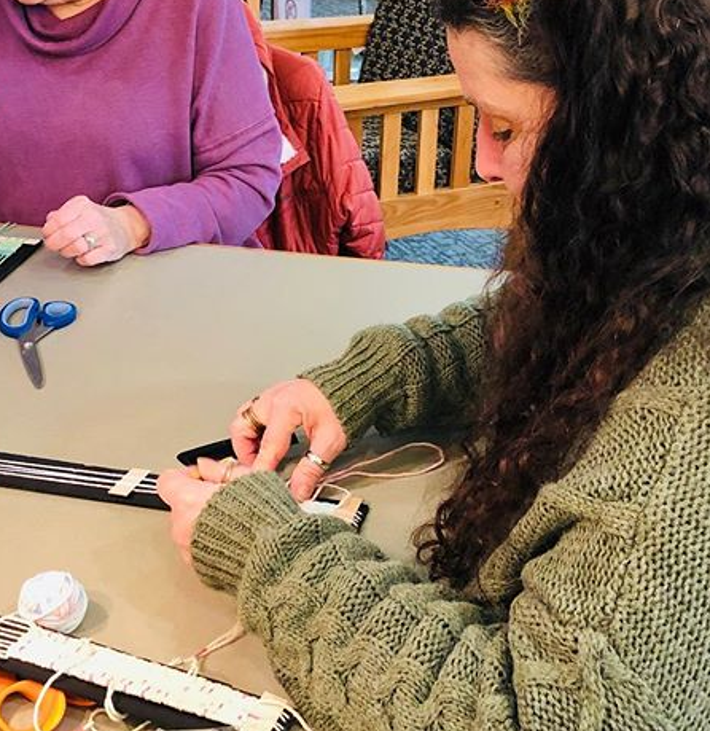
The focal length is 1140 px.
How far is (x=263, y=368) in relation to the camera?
124 centimetres

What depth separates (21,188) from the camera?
166cm

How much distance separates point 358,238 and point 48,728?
1.24 meters

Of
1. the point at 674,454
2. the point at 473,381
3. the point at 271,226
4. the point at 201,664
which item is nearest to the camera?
the point at 674,454

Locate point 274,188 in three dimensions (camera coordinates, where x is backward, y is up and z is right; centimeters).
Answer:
(-170, 27, -12)

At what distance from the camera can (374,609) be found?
0.83 metres

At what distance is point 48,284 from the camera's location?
142 cm

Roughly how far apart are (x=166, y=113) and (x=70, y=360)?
0.51 meters

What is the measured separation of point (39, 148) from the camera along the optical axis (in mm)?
1623

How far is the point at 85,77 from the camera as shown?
159cm

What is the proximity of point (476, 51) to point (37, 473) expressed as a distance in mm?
547

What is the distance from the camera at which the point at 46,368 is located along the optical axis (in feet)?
4.06

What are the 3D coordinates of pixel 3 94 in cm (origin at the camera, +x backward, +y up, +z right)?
(-160, 39, -50)

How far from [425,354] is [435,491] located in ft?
0.51

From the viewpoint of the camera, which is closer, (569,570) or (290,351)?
(569,570)

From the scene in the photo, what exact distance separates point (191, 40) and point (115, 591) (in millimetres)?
940

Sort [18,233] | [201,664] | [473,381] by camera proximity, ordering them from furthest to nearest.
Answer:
[18,233] > [473,381] > [201,664]

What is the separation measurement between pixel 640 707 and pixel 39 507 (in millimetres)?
559

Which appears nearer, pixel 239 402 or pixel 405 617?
pixel 405 617

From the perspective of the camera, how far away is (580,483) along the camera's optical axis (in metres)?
0.75

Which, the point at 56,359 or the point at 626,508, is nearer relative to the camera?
the point at 626,508

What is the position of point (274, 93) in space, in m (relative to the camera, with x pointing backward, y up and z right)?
(-1.88, 0.46, -0.13)

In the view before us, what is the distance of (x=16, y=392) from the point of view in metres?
1.19
